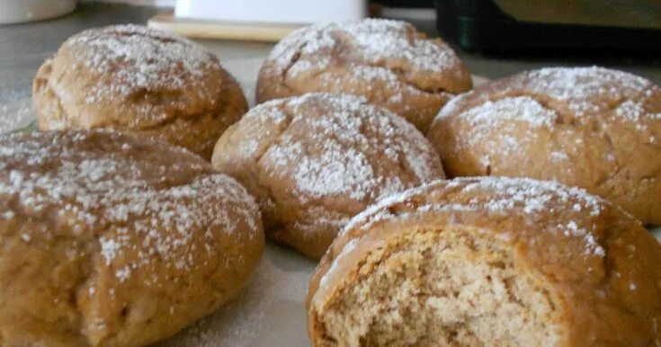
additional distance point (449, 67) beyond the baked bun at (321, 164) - 3.2 in
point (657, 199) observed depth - 14.0 in
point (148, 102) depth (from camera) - 14.1 in
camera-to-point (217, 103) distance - 14.9 in
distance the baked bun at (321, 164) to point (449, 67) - 4.0 in
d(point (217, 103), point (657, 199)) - 6.3 in
